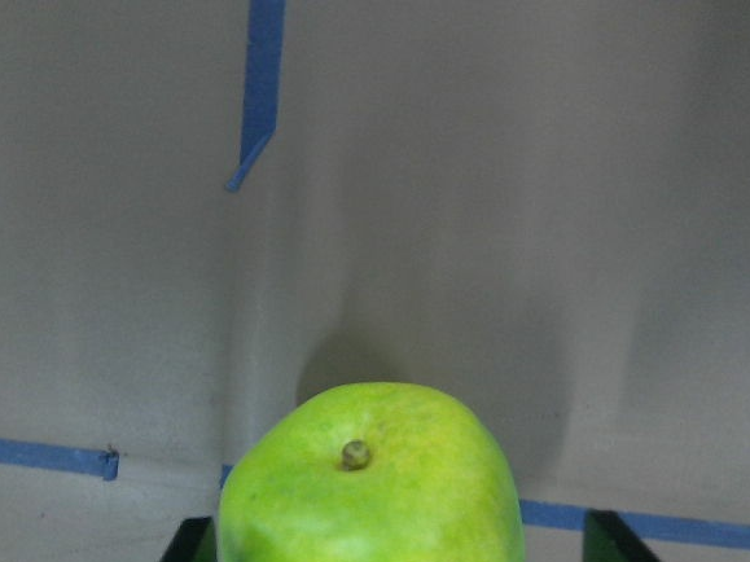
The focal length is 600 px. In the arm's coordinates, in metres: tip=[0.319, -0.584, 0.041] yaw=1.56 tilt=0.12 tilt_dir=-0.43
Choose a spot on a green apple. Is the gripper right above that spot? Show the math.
Green apple: at (369, 510)
Going straight down, the gripper lands at: (395, 527)
Error right in the picture ≈ -0.006 m
Error up in the picture ≈ 0.015 m
Picture right, in the arm's axes = (cos(yaw), sin(yaw)) = (cos(1.56), sin(1.56)) = (0.011, 1.000)
Picture up, in the arm's axes = (-sin(yaw), cos(yaw)) = (-1.000, 0.011)
Move = error right × picture right + error up × picture up = -0.006 × (0.011, 1.000) + 0.015 × (-1.000, 0.011) = (-0.015, -0.006) m
Goal = tip + move = (0.319, -0.584) + (-0.015, -0.006) = (0.304, -0.590) m
Length of the move = √((-0.015)² + (-0.006)²) = 0.016 m
Lined up (within 0.02 m)? 0.016 < 0.02, so yes
